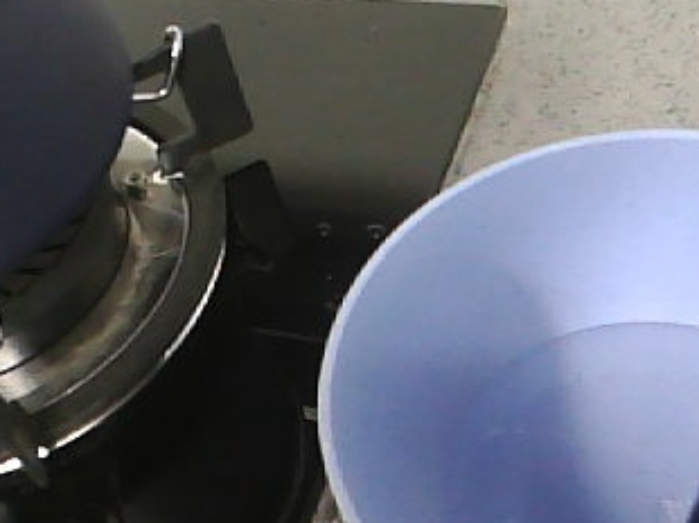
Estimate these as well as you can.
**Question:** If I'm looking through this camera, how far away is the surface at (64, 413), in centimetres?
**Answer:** 33.9 centimetres.

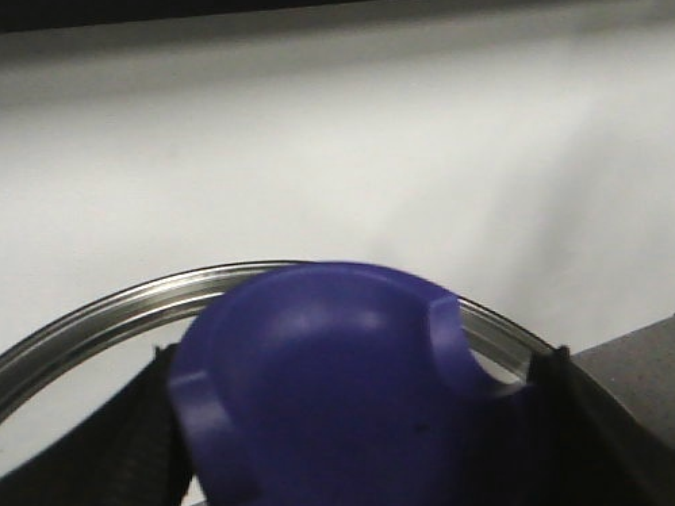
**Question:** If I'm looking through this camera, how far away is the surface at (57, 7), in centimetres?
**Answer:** 20.4 centimetres.

